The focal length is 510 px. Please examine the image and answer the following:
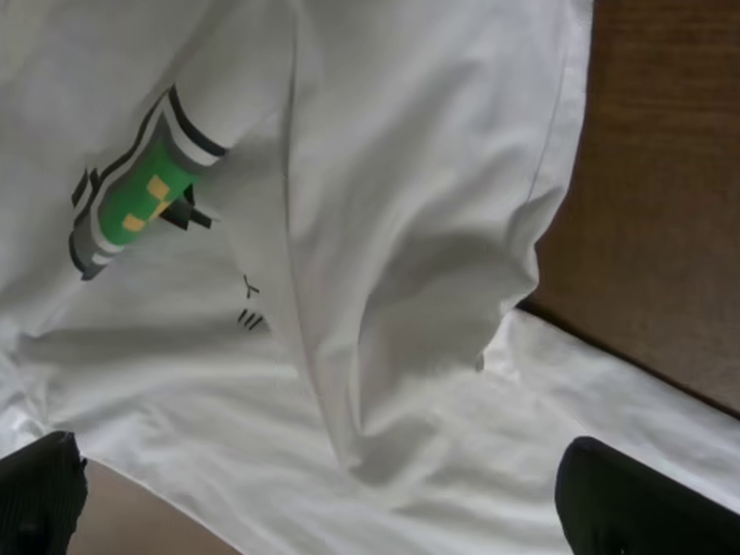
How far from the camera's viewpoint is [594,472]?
0.289ft

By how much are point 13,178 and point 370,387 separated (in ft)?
0.81

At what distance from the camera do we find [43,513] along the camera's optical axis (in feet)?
0.25

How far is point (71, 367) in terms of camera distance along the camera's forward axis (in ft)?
1.01

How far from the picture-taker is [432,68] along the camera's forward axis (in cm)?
20.7

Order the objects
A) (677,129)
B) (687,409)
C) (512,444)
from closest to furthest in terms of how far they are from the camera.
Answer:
(677,129) < (687,409) < (512,444)

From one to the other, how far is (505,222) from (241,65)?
137mm

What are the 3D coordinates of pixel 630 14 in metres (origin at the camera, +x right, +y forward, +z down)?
(0.090, 0.185, -0.091)

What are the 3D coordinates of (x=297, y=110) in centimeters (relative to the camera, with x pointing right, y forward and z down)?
(-3.3, 22.7, -7.5)

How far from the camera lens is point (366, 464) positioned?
0.26 meters

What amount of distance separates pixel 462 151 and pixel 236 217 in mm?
113

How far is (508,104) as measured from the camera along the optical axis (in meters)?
0.20

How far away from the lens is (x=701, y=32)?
0.592 feet

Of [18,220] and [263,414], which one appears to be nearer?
[263,414]

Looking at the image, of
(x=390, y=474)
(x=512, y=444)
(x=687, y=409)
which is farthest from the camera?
(x=390, y=474)

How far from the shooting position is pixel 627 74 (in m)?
0.19

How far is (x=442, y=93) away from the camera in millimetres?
208

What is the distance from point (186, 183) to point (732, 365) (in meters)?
0.24

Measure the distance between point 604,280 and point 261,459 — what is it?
197 mm

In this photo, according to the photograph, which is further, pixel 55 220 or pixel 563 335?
pixel 55 220

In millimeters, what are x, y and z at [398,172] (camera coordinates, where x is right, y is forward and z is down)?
(12, 221, -45)

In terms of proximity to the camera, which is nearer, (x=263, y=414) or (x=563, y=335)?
(x=563, y=335)

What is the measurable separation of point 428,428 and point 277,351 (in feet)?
0.27
